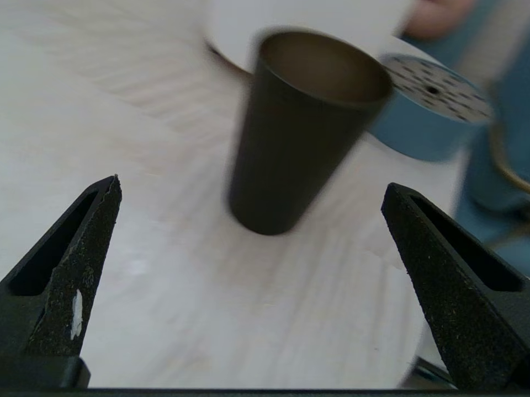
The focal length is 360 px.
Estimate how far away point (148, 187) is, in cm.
27.0
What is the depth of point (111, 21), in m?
0.457
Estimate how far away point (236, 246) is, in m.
0.248
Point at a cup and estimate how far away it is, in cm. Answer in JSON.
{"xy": [302, 133], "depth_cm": 19.0}
